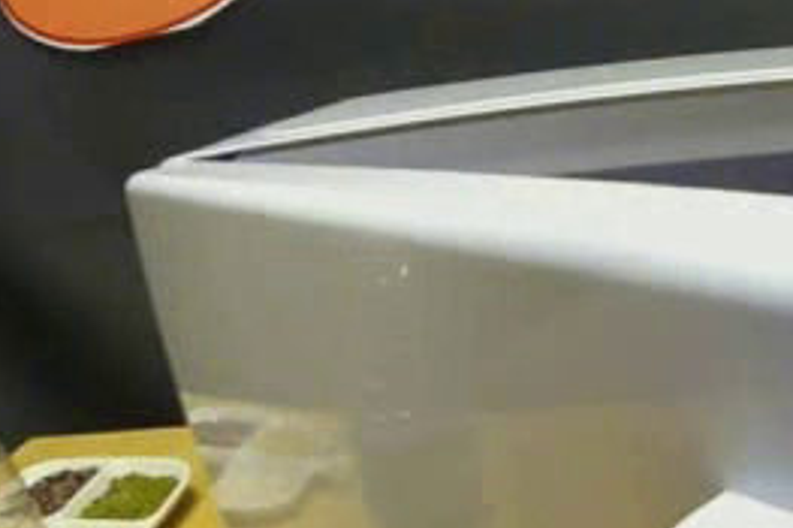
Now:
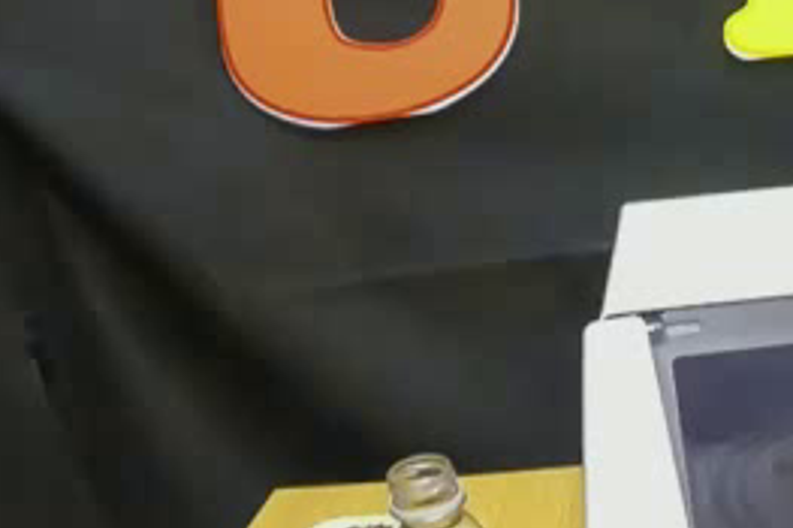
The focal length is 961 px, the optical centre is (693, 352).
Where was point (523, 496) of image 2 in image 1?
hidden
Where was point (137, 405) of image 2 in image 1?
out of view
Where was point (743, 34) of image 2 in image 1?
out of view
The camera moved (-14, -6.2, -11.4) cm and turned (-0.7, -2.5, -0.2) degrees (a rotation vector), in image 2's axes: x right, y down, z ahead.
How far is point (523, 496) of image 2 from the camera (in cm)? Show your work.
Match in image 1: hidden, so can't triangulate
Estimated depth ≈ 72.3 cm
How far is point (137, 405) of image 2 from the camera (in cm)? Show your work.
Match in image 1: out of view, so can't triangulate
Estimated depth ≈ 76.8 cm
